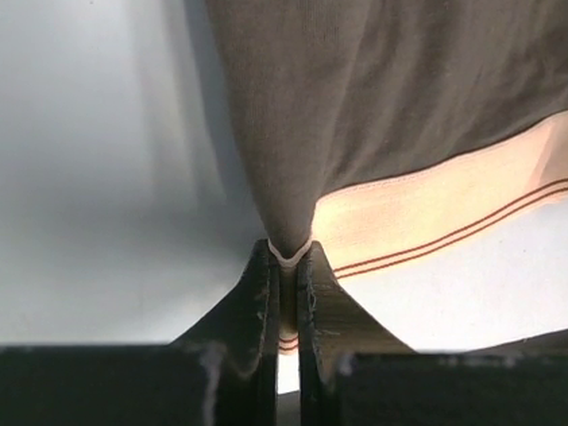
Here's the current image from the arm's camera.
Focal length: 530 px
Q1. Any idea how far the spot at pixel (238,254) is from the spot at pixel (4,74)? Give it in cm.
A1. Around 7 centimeters.

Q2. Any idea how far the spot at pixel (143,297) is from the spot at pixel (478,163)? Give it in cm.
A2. Around 12 centimeters.

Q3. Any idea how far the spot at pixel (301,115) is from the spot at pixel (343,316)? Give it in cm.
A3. Around 6 centimeters.

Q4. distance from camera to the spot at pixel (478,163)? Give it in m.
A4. 0.18 meters from the camera.

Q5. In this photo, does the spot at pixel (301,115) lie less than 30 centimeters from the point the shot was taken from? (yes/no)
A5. yes

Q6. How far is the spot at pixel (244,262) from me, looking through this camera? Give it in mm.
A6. Estimated at 153 millimeters.

